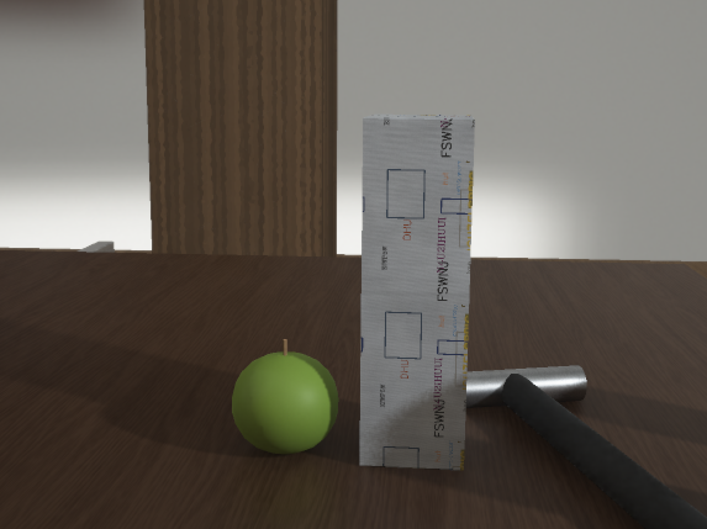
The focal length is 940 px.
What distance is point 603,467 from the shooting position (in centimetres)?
53.5

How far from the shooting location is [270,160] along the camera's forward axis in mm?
2028

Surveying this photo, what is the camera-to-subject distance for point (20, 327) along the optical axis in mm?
922

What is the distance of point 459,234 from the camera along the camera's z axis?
0.553 meters

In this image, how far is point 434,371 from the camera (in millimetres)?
570

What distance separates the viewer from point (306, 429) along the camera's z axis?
58.0 centimetres

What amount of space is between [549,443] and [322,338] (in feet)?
1.053

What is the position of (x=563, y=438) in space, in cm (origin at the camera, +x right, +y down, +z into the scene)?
(13.2, 10.9, 58.6)

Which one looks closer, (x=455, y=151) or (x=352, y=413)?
(x=455, y=151)

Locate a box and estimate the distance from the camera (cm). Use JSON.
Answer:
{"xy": [415, 289], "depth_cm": 56.2}

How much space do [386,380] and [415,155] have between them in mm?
138

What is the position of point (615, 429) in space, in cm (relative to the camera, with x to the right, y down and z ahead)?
(18.3, 11.5, 65.2)

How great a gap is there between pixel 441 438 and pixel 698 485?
0.514ft

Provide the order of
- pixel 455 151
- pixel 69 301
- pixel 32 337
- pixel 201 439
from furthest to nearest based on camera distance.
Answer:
pixel 69 301 → pixel 32 337 → pixel 201 439 → pixel 455 151

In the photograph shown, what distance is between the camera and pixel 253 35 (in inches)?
78.04

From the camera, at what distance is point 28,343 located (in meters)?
0.864

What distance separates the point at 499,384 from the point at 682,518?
235mm

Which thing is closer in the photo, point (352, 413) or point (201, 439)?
point (201, 439)
